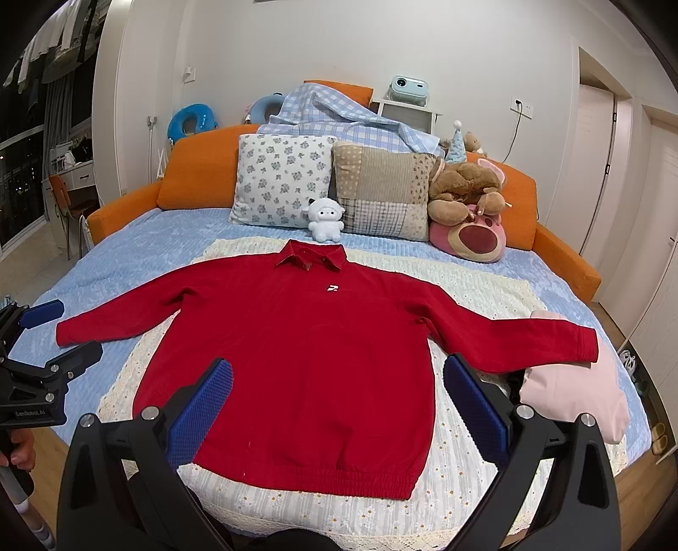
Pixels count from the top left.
Q1. Point to a small projector.
A1. <409, 88>

Q2. distance from pixel <485, 310> to the checked blue quilt seen at <339, 118> (millimetres)? Just the number.
A2. 1001

Q3. At what distance from the camera does the floral pillow seen at <281, 186> appear (millimetres)? Just the number.
A3. 920

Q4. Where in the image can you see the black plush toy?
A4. not in the image

Q5. Locate a pink plush cushion and estimate the distance from the camera (millimetres).
A5. <470, 239>, 914 millimeters

